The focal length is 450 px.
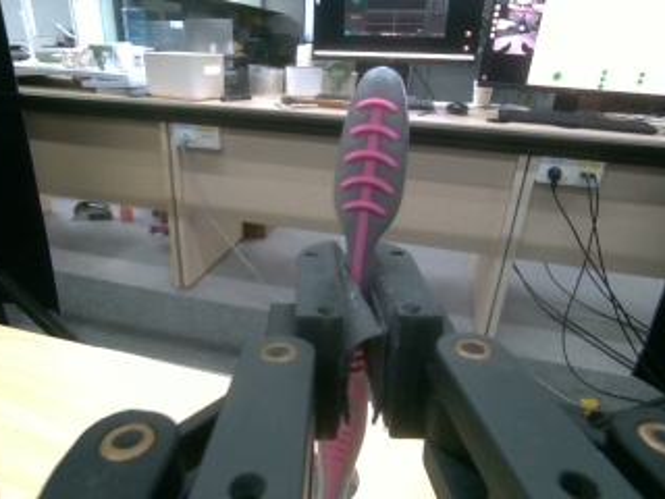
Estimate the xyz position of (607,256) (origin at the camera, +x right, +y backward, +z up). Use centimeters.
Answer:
(83.0, -140.0, -2.2)

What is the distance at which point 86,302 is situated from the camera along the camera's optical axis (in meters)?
1.692

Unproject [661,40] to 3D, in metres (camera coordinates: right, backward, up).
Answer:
(0.979, -1.389, 0.623)

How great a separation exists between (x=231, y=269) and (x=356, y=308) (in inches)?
76.98

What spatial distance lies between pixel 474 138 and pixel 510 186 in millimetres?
553

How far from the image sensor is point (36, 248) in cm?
134.7

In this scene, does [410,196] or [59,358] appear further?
[410,196]

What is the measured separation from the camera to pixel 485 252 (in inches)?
59.18

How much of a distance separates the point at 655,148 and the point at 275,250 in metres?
1.597

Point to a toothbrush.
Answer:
[368,165]

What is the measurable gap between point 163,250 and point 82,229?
540mm

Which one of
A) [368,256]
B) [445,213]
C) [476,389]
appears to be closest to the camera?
[476,389]

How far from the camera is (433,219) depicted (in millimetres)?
1492

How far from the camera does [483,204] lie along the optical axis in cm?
143.9

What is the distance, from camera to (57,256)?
2.013 meters

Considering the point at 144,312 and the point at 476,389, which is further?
the point at 144,312

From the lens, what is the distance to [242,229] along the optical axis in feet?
7.362

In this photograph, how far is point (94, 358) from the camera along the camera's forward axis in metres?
0.459
